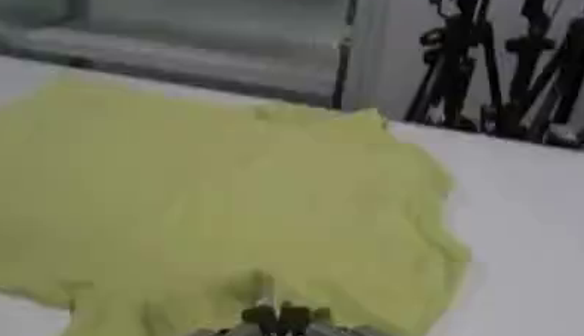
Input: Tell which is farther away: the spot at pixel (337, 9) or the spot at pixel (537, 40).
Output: spot at pixel (337, 9)
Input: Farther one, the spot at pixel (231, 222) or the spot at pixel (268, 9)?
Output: spot at pixel (268, 9)
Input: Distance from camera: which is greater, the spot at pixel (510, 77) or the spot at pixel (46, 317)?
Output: spot at pixel (510, 77)
